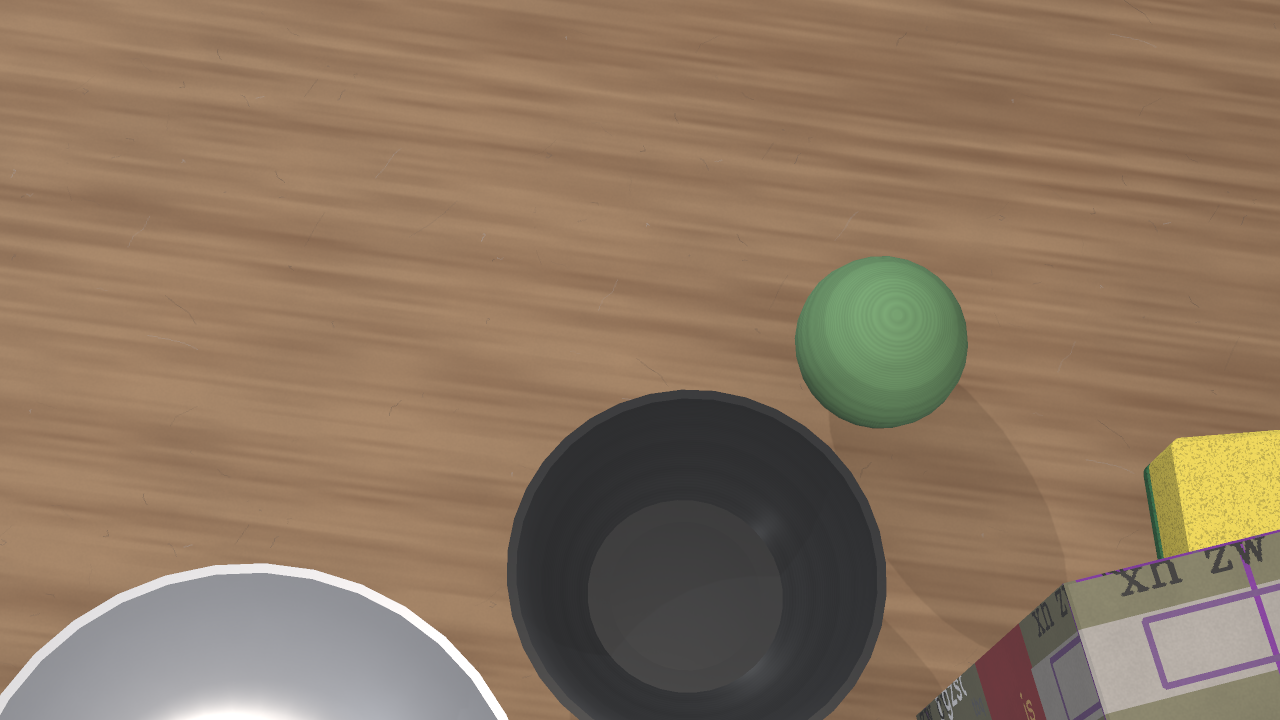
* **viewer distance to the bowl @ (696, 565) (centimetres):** 91.4
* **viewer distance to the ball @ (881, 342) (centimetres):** 89.0
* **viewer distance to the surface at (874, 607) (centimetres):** 88.3
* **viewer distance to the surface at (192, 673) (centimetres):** 87.7
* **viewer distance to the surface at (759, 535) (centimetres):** 91.9
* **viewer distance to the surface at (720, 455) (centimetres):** 91.4
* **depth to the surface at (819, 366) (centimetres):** 90.2
